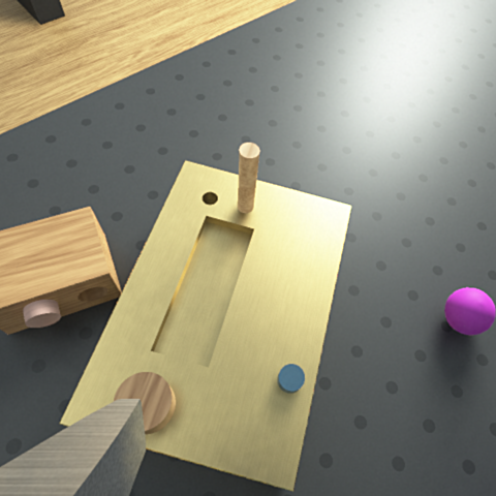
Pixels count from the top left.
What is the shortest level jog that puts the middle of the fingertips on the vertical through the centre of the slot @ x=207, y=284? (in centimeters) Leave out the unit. 12.0
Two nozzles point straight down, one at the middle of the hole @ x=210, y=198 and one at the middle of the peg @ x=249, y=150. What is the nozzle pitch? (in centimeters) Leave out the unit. 3.0
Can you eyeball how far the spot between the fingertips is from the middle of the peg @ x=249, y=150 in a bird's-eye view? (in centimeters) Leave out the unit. 18.2
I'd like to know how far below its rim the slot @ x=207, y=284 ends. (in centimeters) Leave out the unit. 0.9
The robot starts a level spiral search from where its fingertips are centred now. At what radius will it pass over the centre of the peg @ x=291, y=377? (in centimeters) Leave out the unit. 4.6
